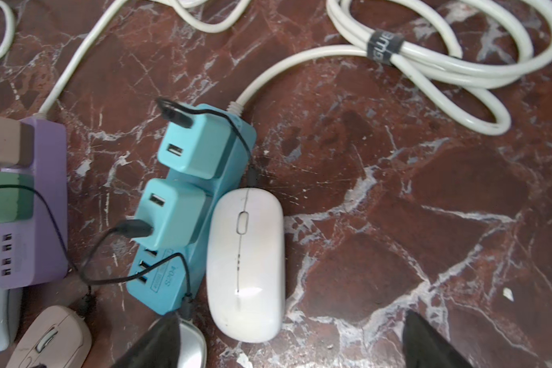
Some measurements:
the white mouse, width
[inches] Tell me briefly. Close to 2.3 inches.
Tell me the distance between the teal charger at (171, 210) and the white mouse at (247, 264). [inches] Tell me briefly. Around 2.5 inches.
